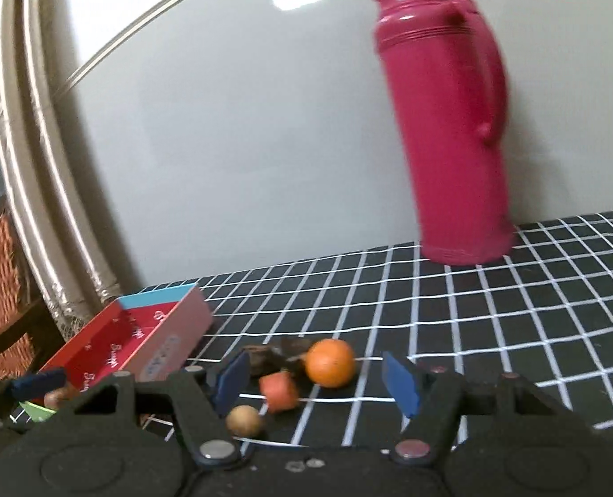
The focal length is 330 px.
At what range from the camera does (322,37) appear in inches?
16.61

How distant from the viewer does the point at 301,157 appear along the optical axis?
50.5cm

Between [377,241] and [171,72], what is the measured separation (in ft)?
1.573

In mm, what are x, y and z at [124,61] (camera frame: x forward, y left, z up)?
(523, 372, 392)

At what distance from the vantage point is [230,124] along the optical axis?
1.699 ft

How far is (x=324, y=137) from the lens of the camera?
19.01 inches

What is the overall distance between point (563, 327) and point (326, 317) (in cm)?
24.2

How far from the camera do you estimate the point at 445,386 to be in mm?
77

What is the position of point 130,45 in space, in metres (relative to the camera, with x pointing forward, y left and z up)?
(0.506, 0.356, 0.419)

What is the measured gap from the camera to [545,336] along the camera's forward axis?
0.211 metres

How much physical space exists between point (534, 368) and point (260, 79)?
516 millimetres

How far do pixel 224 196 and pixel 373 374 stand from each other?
0.428m

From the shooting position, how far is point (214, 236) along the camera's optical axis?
0.610 metres

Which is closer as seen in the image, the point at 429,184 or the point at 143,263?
the point at 429,184

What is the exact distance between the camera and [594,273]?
24.9 centimetres

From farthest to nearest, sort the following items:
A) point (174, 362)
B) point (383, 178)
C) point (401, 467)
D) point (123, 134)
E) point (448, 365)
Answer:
point (123, 134)
point (383, 178)
point (174, 362)
point (448, 365)
point (401, 467)

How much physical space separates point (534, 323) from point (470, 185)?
16.6 cm

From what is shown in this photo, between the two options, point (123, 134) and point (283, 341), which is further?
point (123, 134)

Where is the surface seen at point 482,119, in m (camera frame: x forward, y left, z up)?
(0.299, -0.186, 0.142)

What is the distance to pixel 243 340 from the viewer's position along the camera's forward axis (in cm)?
35.4

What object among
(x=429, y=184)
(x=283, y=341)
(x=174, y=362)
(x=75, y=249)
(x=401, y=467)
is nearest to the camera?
(x=401, y=467)

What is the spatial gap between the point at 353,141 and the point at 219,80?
0.819ft

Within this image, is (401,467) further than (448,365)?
No
